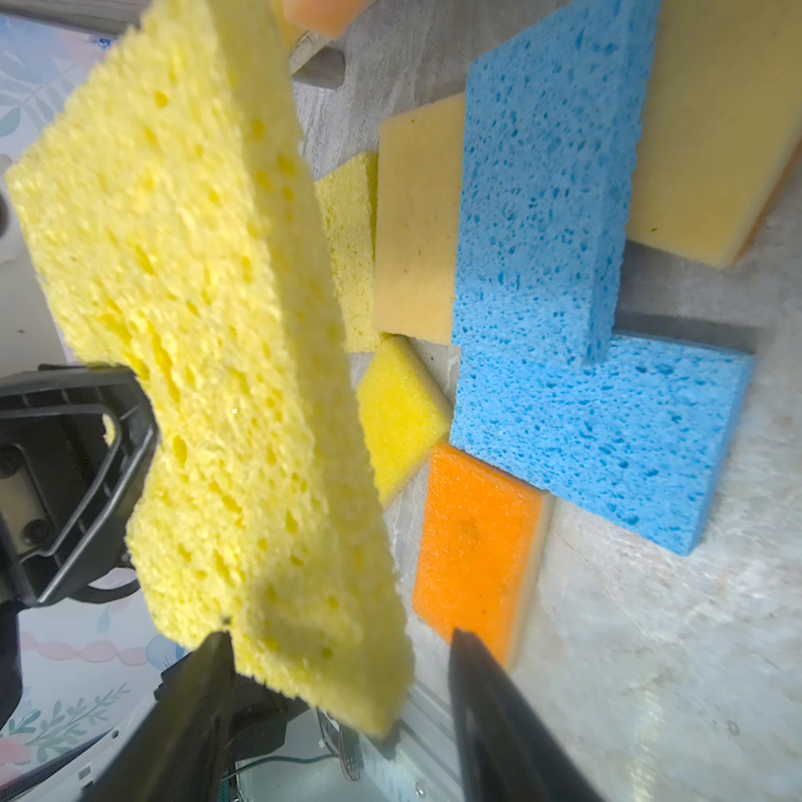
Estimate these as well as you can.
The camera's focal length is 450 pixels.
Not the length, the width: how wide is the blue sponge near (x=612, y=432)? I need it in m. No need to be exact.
About 0.07 m across.
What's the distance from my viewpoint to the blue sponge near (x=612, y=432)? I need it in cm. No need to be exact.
19 cm, roughly.
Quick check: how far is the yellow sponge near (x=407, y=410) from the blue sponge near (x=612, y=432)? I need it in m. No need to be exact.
Somewhere around 0.12 m.
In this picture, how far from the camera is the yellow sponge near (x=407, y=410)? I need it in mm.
Somewhere near 284 mm.
